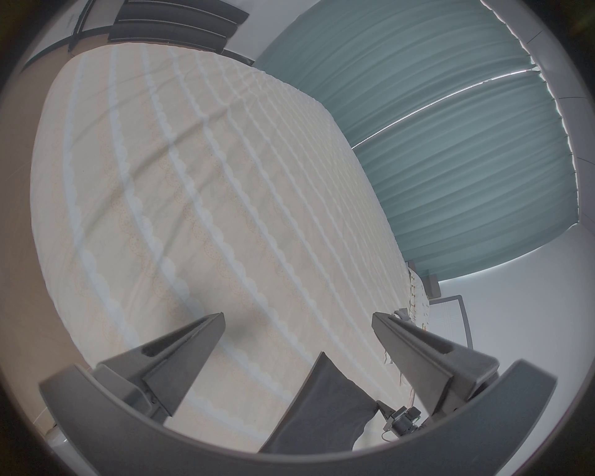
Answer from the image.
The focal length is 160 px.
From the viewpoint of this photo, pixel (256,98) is 37.8 cm away.
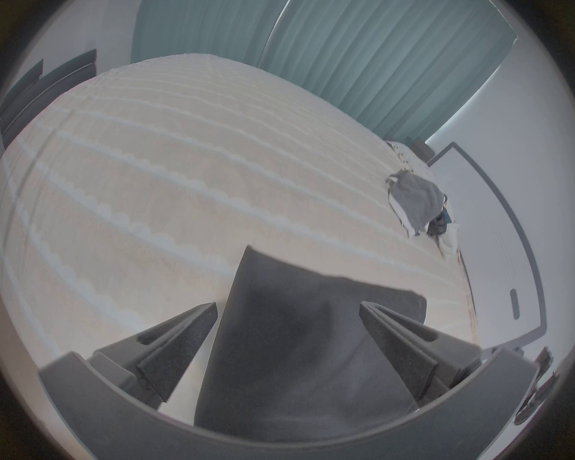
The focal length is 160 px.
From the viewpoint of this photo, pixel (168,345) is 4.5 cm away.
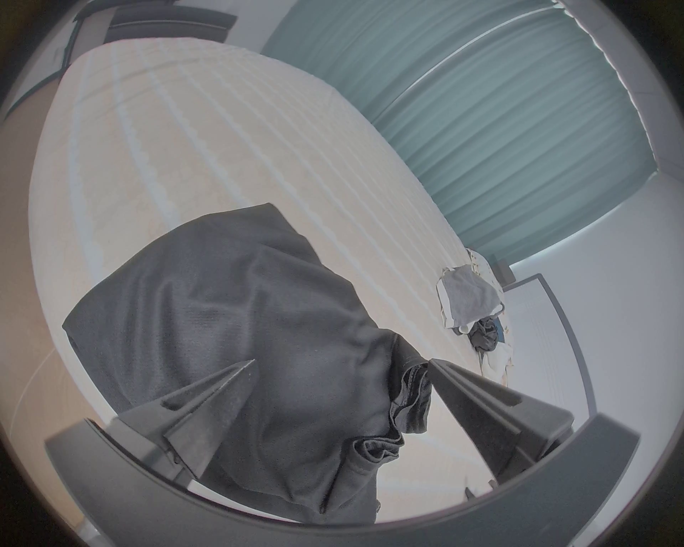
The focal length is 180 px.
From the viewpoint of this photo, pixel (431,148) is 119.4 cm away.
